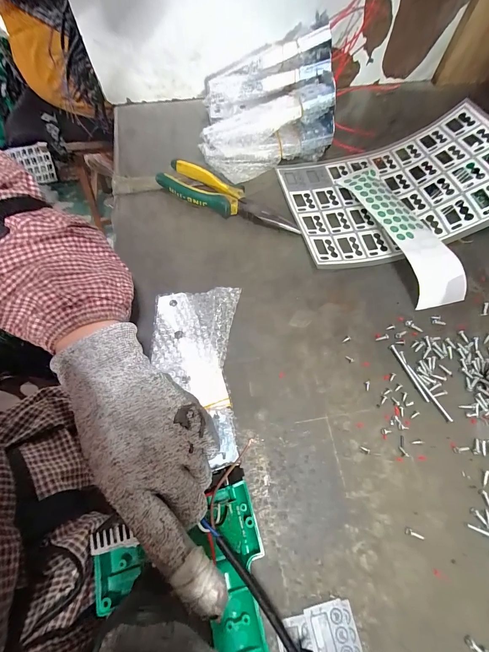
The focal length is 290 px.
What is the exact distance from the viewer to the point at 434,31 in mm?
444

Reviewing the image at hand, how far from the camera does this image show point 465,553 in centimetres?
23.6

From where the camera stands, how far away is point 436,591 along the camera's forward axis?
22.5 cm

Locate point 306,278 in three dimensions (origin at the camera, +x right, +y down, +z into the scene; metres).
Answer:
(0.071, -0.054, 0.337)

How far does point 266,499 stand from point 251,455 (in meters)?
0.036

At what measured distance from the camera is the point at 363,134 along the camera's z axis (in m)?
0.430

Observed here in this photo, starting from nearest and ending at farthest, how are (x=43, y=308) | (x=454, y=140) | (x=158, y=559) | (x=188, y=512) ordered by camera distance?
(x=158, y=559)
(x=188, y=512)
(x=43, y=308)
(x=454, y=140)

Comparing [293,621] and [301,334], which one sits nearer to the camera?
[293,621]

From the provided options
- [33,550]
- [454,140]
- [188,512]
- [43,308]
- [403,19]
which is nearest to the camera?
[188,512]

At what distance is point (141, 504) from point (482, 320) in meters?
0.366

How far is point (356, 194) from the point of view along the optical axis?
367 mm

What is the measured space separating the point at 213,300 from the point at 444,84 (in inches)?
22.67

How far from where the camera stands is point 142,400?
199 mm

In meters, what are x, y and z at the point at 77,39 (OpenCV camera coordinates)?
(-0.282, -0.485, 0.497)

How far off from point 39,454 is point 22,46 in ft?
3.375

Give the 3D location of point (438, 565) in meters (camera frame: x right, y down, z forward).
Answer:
(0.153, 0.189, 0.232)

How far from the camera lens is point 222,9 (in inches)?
14.62

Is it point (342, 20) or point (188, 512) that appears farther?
point (342, 20)

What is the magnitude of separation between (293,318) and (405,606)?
249 mm

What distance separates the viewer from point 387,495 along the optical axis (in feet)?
0.825

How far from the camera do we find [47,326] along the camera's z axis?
0.215 m

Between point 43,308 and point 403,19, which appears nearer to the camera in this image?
point 43,308

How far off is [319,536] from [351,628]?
58 millimetres
